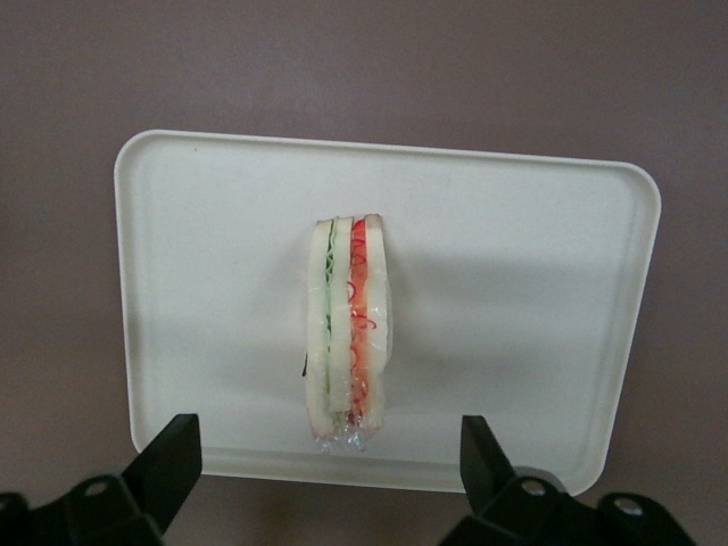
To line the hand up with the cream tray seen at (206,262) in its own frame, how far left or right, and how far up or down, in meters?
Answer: 0.105 m left, then 0.037 m up
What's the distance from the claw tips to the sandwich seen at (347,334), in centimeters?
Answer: 9.9 cm
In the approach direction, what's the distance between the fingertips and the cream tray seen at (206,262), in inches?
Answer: 6.6 in
